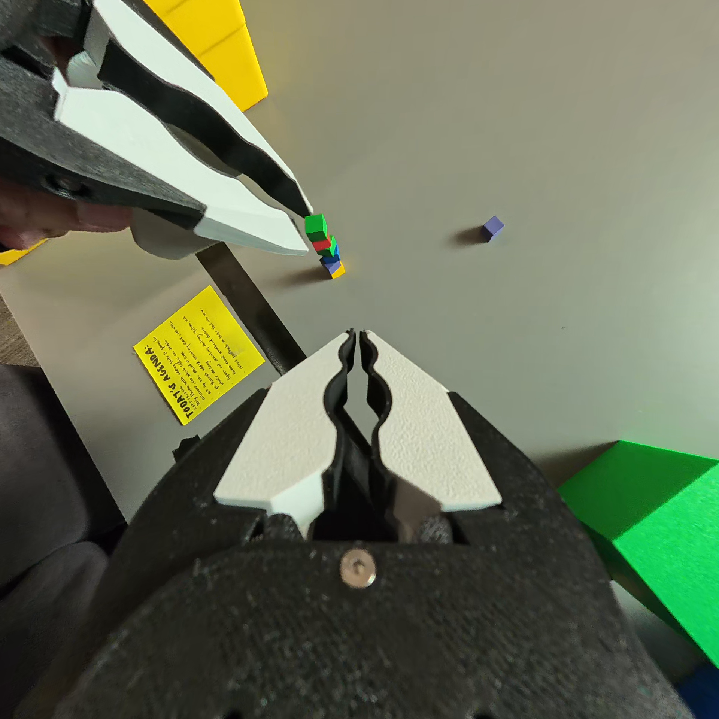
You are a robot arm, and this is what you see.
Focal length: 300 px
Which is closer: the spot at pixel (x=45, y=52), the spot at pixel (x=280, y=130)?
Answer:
spot at pixel (x=45, y=52)
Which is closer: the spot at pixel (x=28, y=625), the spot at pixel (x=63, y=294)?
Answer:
spot at pixel (x=28, y=625)
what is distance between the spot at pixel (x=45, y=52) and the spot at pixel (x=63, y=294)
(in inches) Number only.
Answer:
9.2
